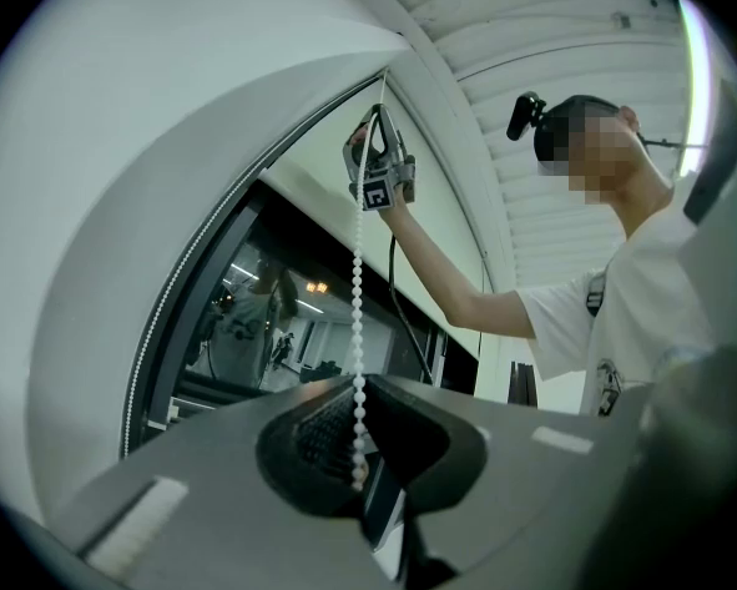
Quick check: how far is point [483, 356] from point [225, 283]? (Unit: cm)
~167.2 cm

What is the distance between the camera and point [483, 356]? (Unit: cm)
135.6 cm, roughly.

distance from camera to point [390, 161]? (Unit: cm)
29.2 cm from the camera.

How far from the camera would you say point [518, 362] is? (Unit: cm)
Maybe 231.5 cm.

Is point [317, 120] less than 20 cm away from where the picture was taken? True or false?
false

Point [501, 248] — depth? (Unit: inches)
Approximately 62.0 in.

